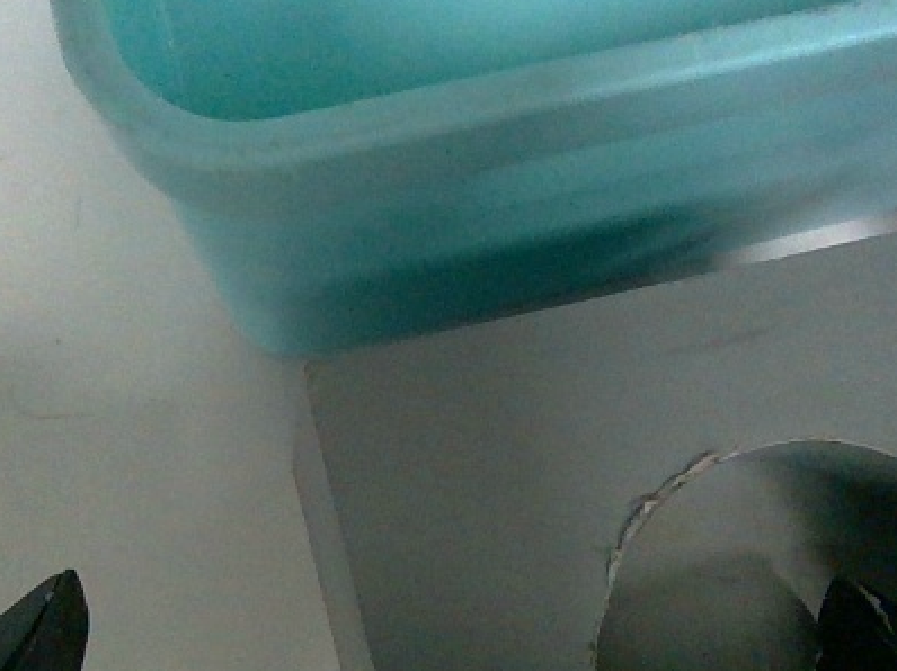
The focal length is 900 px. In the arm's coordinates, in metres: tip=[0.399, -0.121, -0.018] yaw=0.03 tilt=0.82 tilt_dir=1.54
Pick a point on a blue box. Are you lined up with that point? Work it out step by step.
Blue box: pixel (537, 133)
Spot straight below the gripper: (431, 583)
Offset right in the picture ~ 0.005 m
Offset up in the picture ~ 0.039 m
Picture right, in the arm's axes = (cos(yaw), sin(yaw)) = (cos(0.03), sin(0.03)) = (1.000, 0.030)
Picture up, in the arm's axes = (-sin(yaw), cos(yaw)) = (-0.030, 1.000)
Move = offset right * picture right + offset up * picture up = 0.005 * (1.000, 0.030) + 0.039 * (-0.030, 1.000) = (0.004, 0.039) m
New position = tip + move = (0.399, -0.121) + (0.004, 0.039) = (0.403, -0.082) m
Distance to move = sqrt(0.004**2 + 0.039**2) = 0.039 m
Lined up (within 0.02 m)? 0.039 >= 0.02, so no
